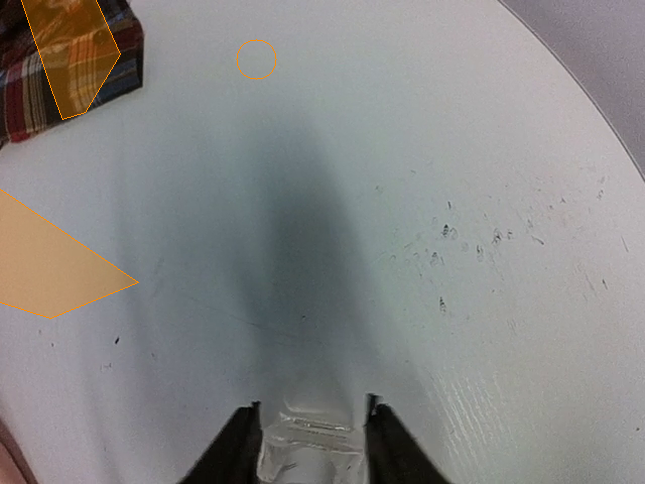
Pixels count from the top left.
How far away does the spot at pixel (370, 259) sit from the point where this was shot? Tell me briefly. Roughly 148 millimetres from the viewpoint.
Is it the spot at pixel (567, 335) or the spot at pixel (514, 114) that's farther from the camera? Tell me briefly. Farther: the spot at pixel (514, 114)
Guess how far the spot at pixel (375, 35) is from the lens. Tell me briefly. Estimated at 197 millimetres.
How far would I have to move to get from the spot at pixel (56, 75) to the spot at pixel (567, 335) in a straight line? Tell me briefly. Around 345 millimetres.
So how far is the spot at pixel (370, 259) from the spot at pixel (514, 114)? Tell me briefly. Roughly 126 millimetres in a straight line.
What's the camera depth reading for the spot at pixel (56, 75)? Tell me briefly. I'd say 178 millimetres.
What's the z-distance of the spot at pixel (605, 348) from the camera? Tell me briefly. The camera is 125 millimetres from the spot at pixel (605, 348).
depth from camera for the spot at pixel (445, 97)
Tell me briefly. That's 177 millimetres.
